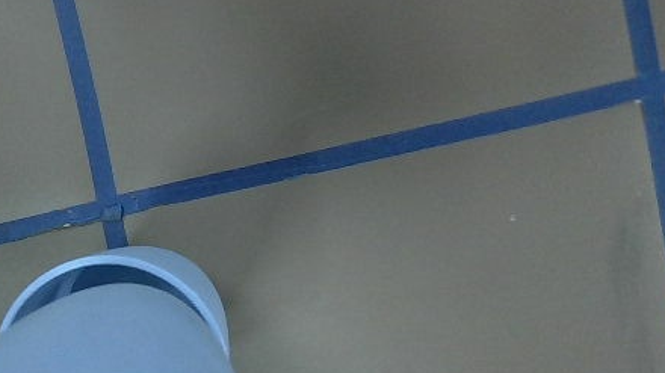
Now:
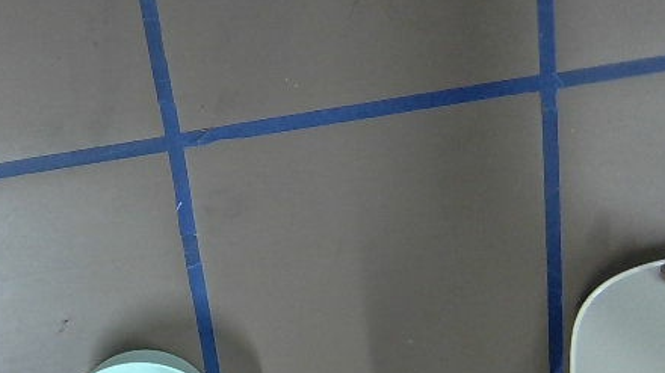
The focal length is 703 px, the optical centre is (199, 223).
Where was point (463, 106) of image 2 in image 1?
out of view
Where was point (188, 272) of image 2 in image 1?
out of view
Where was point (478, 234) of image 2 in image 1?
out of view
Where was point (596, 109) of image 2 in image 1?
out of view
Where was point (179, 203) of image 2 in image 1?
out of view
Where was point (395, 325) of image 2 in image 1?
out of view
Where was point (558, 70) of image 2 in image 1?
out of view
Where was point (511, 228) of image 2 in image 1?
out of view
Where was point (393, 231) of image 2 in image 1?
out of view
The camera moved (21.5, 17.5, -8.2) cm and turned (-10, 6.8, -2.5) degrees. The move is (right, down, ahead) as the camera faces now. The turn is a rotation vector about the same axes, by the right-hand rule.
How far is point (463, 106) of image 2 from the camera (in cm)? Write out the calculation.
Match in image 1: out of view, so can't triangulate
Depth by eye ≈ 44.2 cm
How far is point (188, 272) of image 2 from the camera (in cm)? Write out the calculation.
Match in image 1: out of view, so can't triangulate
Depth by eye ≈ 47.0 cm
